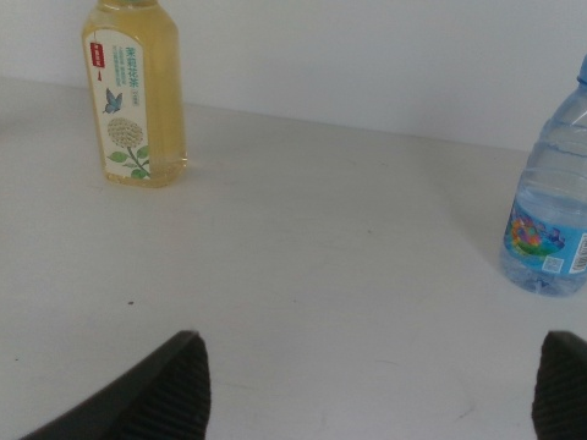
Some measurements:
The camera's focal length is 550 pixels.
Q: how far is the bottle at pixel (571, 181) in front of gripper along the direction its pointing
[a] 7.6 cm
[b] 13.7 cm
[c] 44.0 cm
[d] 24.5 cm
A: d
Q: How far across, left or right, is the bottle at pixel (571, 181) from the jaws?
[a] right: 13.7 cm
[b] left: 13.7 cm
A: a
